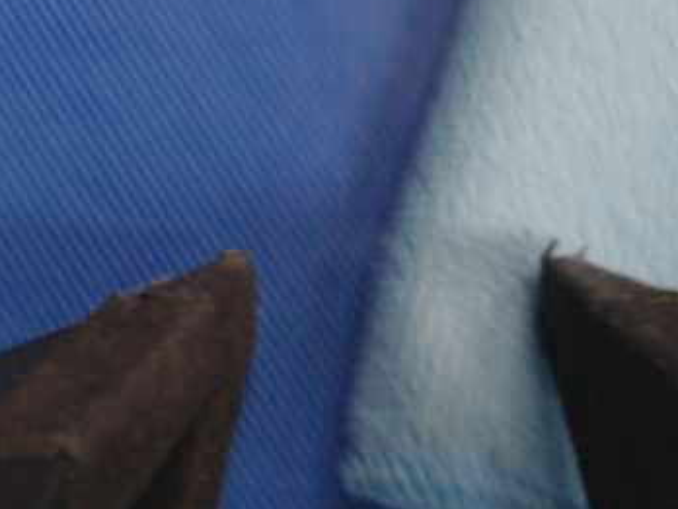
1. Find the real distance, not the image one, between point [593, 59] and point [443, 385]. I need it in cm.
4.4 cm
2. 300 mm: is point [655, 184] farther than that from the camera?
no
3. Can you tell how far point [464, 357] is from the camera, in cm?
16.1 cm
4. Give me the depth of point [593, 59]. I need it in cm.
15.1 cm
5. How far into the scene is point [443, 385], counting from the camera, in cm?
15.1 cm
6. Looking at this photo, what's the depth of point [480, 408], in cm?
16.3 cm
